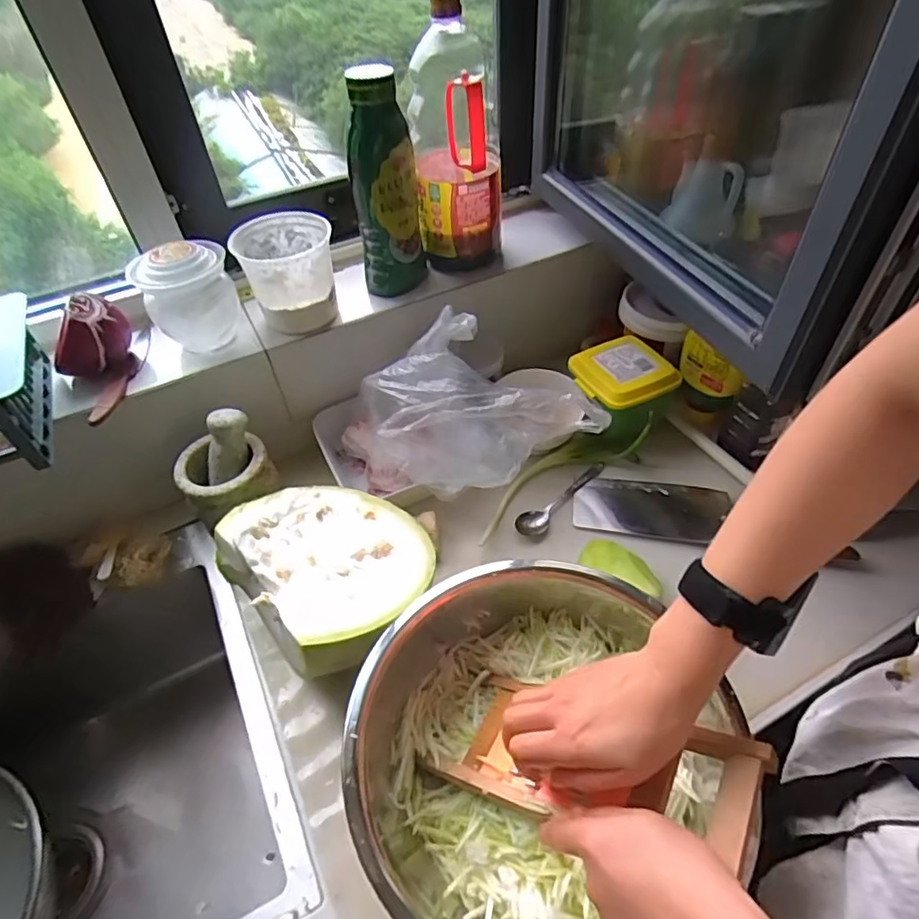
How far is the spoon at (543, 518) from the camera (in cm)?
72.5
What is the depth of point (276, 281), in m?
0.651
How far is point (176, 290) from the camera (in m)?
0.634
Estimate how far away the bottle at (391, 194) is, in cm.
69.7
